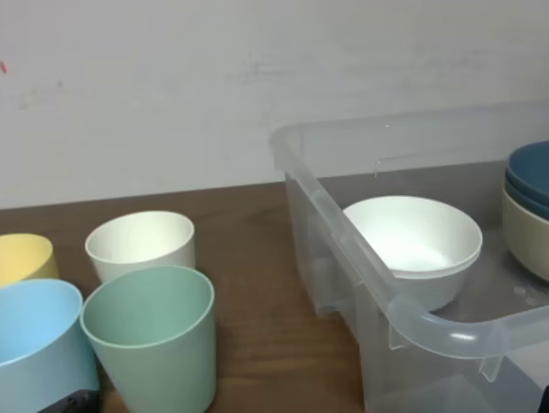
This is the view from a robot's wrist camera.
Operator: Listing the yellow cup at (6, 258) and the pale green cup at (148, 311) by position from left to right, someone accidentally reversed the order. Which ended up last, the yellow cup at (6, 258) or the pale green cup at (148, 311)? Return JSON.
Robot: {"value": "the yellow cup"}
Operator: If a divider were set up midway between the yellow cup at (6, 258) and the pale green cup at (148, 311), which compartment would the yellow cup at (6, 258) end up in, from the camera's view: left or right? Return JSON.
Robot: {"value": "left"}
